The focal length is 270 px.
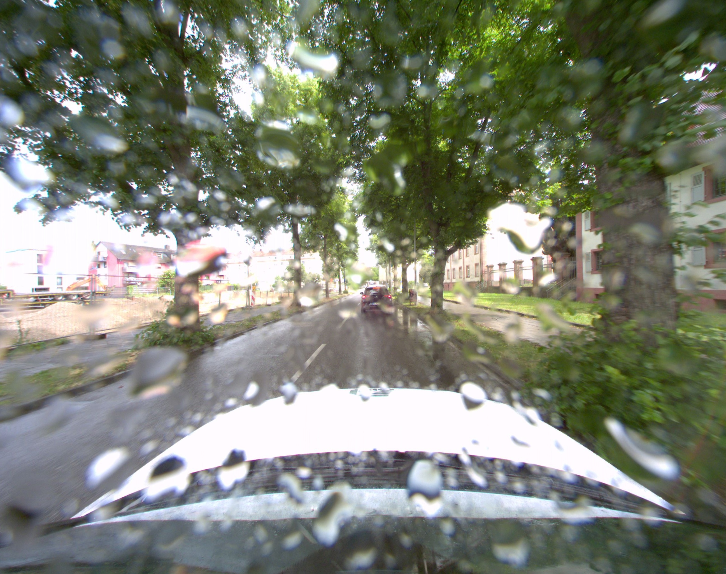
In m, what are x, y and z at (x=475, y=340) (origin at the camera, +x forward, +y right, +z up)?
(7.00, 2.77, -1.39)

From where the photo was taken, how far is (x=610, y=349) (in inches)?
112

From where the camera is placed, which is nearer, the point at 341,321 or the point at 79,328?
the point at 341,321

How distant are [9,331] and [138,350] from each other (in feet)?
61.0

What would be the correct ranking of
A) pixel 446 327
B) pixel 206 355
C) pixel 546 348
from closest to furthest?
1. pixel 546 348
2. pixel 206 355
3. pixel 446 327

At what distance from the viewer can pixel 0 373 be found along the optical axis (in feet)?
17.4

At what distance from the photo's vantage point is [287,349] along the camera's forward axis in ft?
23.0

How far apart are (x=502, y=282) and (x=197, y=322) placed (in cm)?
3190

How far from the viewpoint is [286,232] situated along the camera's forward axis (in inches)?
926

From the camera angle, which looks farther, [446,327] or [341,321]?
[341,321]

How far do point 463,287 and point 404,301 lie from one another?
2503 centimetres

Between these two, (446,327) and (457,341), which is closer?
(457,341)

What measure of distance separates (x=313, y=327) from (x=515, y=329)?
7.32 meters

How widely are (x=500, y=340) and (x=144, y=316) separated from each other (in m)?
45.5

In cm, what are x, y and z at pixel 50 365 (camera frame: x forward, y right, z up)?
(593, -694, -173)

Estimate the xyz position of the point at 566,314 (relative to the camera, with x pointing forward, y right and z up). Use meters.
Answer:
(3.15, 2.30, -0.33)

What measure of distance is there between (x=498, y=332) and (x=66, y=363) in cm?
1084

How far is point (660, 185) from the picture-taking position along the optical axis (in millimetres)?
2929

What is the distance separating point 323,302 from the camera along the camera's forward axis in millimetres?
27827

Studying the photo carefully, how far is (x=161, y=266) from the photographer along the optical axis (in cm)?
7461

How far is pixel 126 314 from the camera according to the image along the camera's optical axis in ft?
115

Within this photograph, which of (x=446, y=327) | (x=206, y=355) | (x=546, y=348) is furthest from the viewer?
(x=446, y=327)

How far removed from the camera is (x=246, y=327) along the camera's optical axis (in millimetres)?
11042
